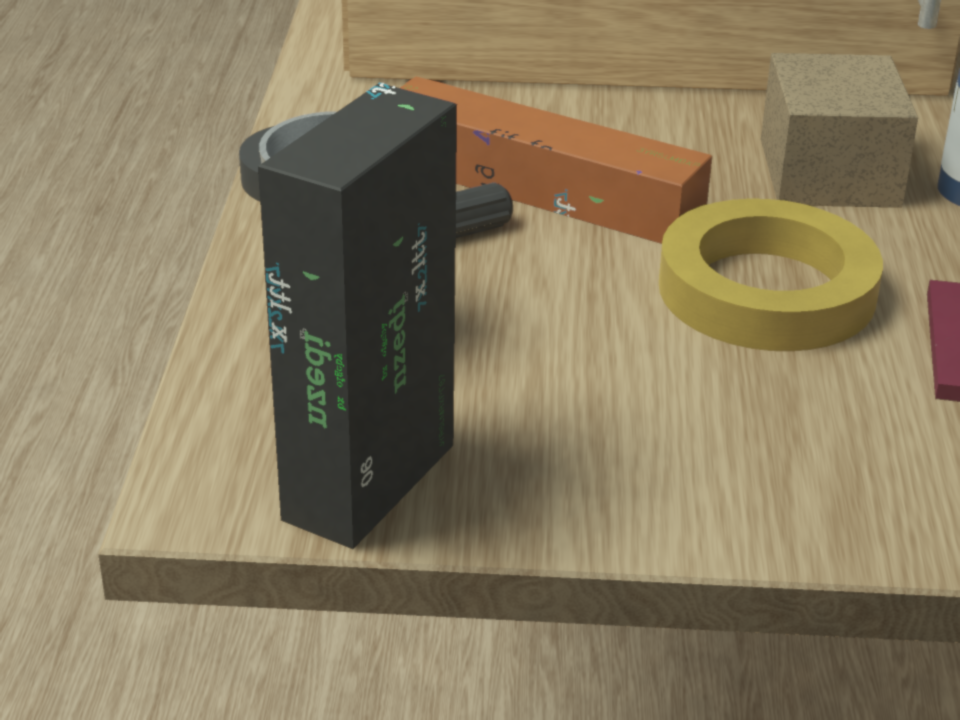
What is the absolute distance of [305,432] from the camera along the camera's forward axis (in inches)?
27.62

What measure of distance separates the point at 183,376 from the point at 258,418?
0.052 meters

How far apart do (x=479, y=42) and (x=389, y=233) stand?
44.8cm

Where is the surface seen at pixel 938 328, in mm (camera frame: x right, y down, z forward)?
(232, -16, 858)

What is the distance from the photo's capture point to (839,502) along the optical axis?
757 mm

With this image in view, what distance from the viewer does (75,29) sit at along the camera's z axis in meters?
2.807

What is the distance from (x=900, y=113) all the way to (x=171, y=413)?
1.440 feet

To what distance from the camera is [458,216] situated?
3.043 ft

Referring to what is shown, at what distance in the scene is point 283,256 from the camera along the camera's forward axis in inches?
25.86

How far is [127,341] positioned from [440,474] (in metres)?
1.350

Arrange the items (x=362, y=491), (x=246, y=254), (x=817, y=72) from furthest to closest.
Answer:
(x=817, y=72) > (x=246, y=254) > (x=362, y=491)

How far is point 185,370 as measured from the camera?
0.832 m

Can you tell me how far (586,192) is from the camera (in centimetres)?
94.8

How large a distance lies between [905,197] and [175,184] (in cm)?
155.1

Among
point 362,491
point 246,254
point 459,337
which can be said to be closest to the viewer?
point 362,491

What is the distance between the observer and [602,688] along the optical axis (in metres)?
1.589

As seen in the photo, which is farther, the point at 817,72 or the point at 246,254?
the point at 817,72

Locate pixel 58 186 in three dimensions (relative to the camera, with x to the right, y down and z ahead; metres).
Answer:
(-0.588, -0.242, 2.367)

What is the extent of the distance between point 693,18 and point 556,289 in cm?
26.7

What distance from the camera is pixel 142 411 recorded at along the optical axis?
6.352ft

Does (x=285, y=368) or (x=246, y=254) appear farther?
(x=246, y=254)

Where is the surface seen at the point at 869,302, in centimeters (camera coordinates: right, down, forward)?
(19.9, -2.9, 86.6)
